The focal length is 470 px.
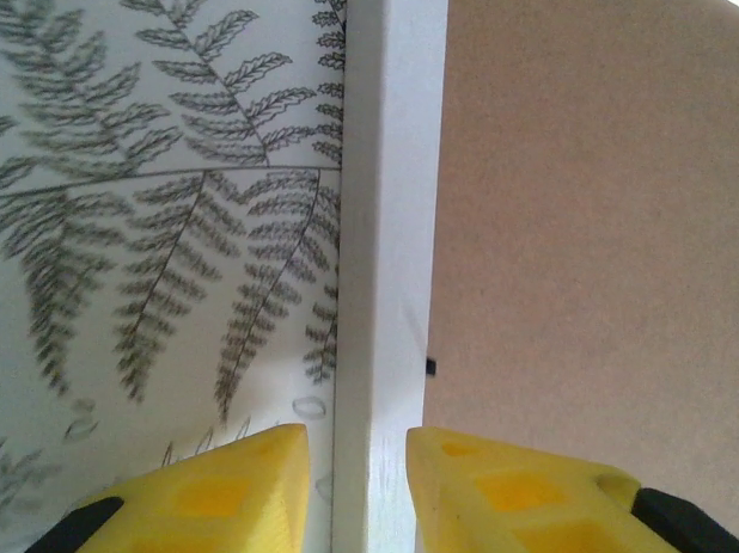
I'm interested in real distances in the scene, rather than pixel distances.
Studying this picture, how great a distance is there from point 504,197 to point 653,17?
0.304 feet

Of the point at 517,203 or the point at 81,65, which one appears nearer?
the point at 81,65

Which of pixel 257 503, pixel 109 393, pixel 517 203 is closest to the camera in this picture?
pixel 257 503

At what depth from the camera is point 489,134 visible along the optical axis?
0.126 meters

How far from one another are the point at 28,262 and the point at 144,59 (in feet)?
0.130

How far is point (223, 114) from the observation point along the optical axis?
8.9 centimetres

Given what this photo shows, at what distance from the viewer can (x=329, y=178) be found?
0.103 m

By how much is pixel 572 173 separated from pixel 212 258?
11.6 cm

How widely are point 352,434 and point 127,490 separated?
0.180 ft

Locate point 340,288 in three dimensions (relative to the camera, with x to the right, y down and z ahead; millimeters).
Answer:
(-7, 3, 109)

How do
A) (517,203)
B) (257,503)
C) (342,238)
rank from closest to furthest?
1. (257,503)
2. (342,238)
3. (517,203)

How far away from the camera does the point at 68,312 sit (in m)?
0.080

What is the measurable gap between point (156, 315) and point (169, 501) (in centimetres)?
3.5

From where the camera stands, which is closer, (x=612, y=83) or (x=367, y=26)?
(x=367, y=26)

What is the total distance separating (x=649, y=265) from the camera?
183 millimetres

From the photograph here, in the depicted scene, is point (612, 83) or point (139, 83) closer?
point (139, 83)

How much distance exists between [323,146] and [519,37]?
6.8 cm

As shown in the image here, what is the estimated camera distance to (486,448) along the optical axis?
0.078m

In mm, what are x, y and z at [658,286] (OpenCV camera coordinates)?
(118, 4, 189)

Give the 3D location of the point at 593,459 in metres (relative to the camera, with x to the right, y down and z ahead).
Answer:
(0.089, 0.072, 0.183)

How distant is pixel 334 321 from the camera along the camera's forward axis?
4.33 inches

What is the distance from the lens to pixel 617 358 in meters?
0.181

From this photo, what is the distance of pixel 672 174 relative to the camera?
182 mm
